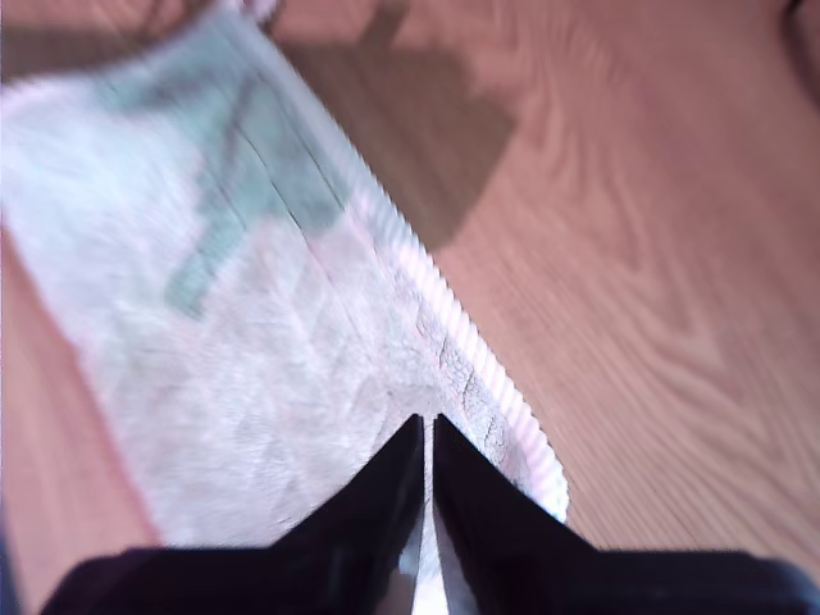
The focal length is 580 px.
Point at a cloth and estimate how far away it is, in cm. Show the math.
Pixel: (254, 310)
Endpoints: (97, 398), (416, 239)
Size in the image = √((416 − 97)² + (398 − 239)²) = 356 px
Physical size ≈ 14.8 cm
Depth = focal length × physical size / size in the image = 580 × 14.8 / 356 = 24.1 cm
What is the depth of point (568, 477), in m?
0.23
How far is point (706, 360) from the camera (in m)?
0.25
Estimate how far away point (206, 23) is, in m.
0.30
